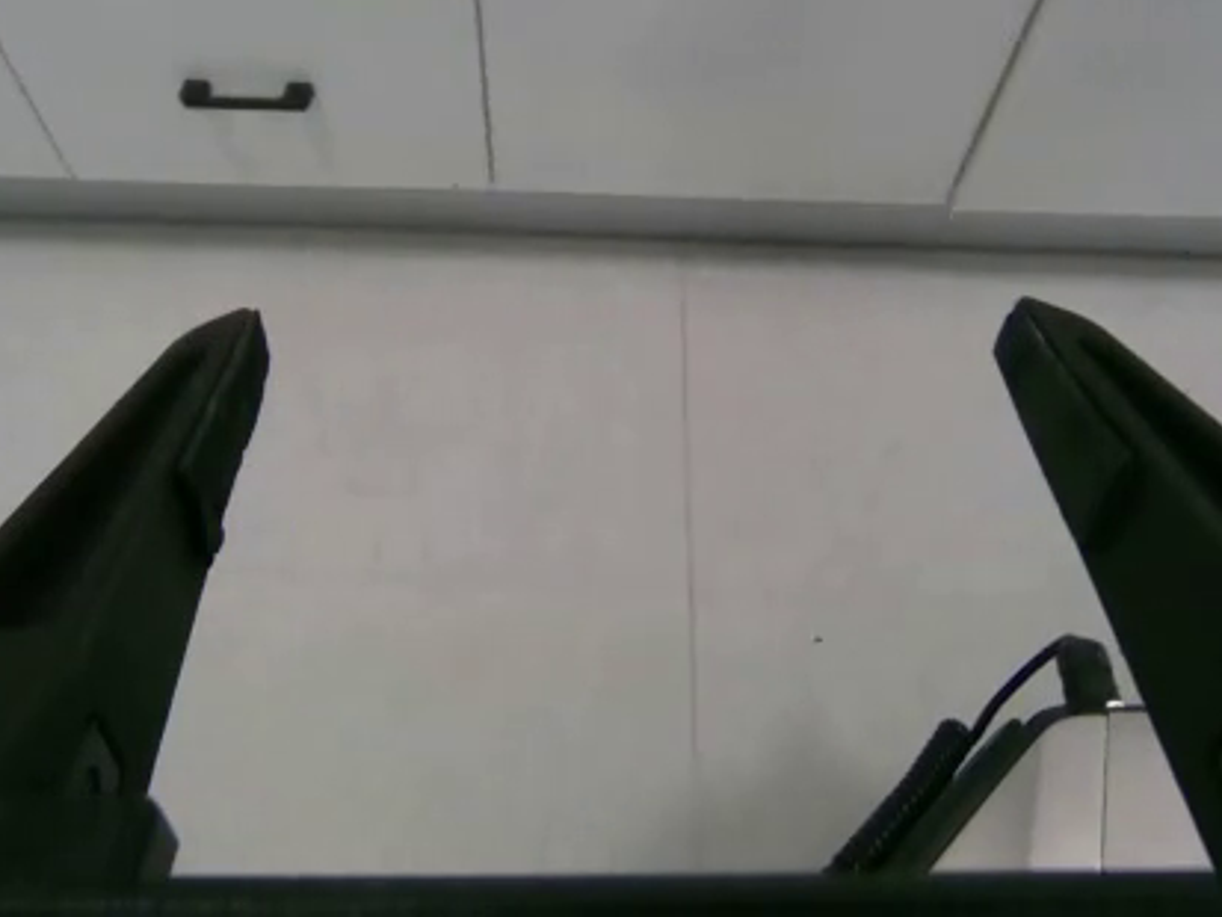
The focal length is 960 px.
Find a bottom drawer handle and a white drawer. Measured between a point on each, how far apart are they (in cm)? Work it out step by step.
Bottom drawer handle: pixel (196, 90), depth ≈ 69.7 cm
White drawer: pixel (116, 28), depth ≈ 67.0 cm
Gap across the image ≈ 5.8 cm
Depth gap = 69.7 - 67.0 = 2.7 cm
Total distance = √(gap across the image² + depth gap²) = √(5.8² + 2.7²) = 6.4 cm
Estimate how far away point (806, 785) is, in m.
0.62
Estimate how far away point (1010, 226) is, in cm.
89.3
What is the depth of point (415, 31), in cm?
66.4
